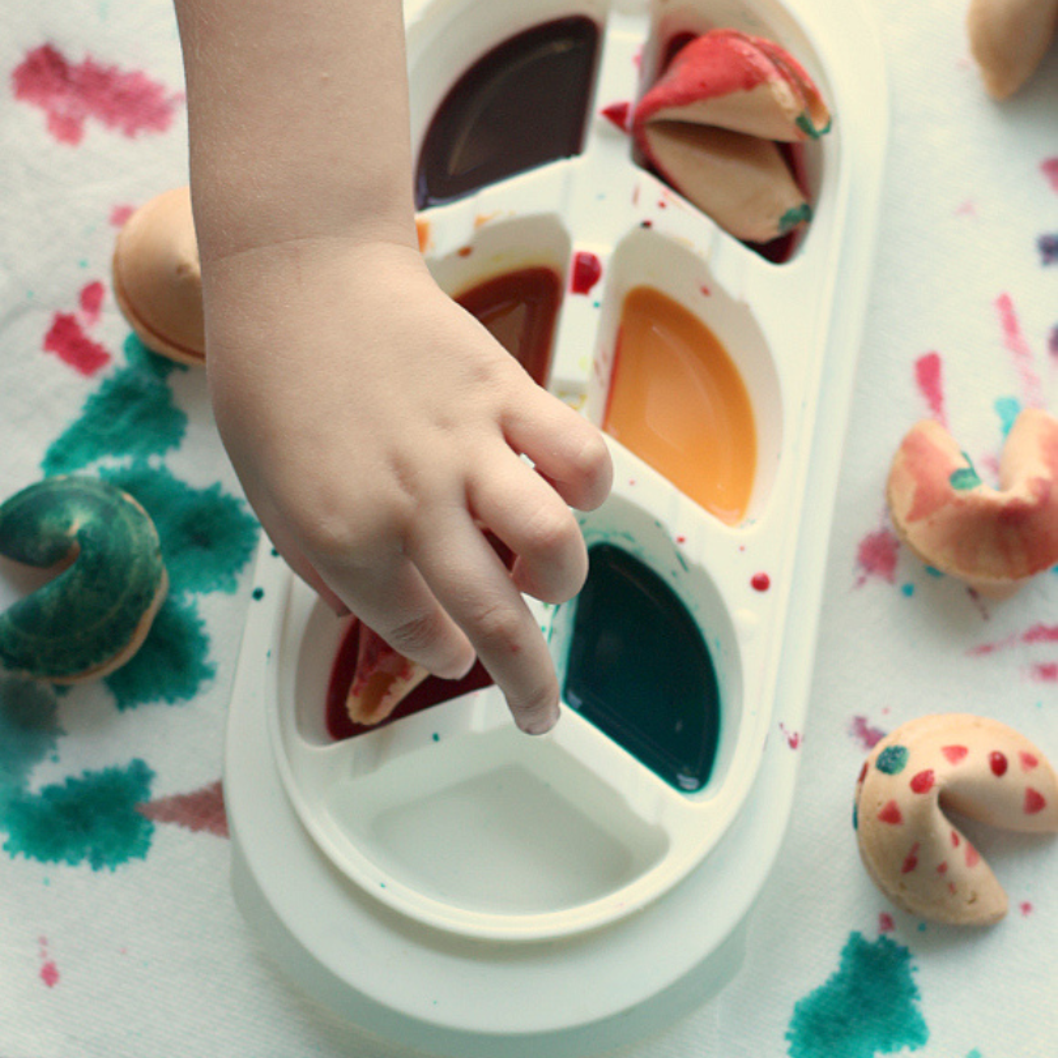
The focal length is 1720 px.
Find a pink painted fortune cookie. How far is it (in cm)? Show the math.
Position in the image: (732, 131)
Opposite edges: (705, 34), (766, 240)
Span in pixels = √((766 - 705)² + (240 - 34)²) = 215 px
Actual span ≈ 6.0 cm
Distance from the camera = focal length × actual span / span in pixels = 1720 × 6.0 / 215 = 48.0 cm
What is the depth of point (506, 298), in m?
0.494
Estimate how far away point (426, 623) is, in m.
0.376
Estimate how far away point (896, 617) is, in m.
0.504
